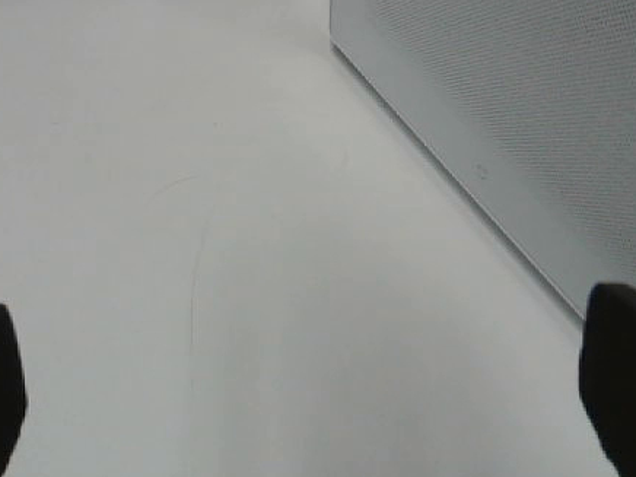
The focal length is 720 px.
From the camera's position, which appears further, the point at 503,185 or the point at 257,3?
the point at 257,3

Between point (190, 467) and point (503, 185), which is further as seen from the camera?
point (503, 185)

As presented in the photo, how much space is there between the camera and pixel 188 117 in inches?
19.71

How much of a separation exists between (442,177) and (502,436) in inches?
6.74

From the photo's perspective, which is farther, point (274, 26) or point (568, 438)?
point (274, 26)

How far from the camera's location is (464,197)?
1.507 ft

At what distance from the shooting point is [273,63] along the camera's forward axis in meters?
0.54

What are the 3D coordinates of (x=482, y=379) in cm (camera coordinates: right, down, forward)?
(8.6, 7.3, 38.7)

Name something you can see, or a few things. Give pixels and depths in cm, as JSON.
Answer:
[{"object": "white perforated panel", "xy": [540, 56], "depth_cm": 34.6}]

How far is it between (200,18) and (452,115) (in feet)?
0.80

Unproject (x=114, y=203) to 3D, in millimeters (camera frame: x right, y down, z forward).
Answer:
(-129, -22, 454)

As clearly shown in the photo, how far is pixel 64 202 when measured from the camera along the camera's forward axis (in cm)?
45.4

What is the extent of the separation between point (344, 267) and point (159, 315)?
0.360 feet

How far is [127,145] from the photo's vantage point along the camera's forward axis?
1.587ft

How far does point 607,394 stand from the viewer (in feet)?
0.39

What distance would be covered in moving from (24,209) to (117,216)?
5.9 cm

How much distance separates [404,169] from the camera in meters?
0.47

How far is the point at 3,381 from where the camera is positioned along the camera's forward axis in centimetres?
11.6
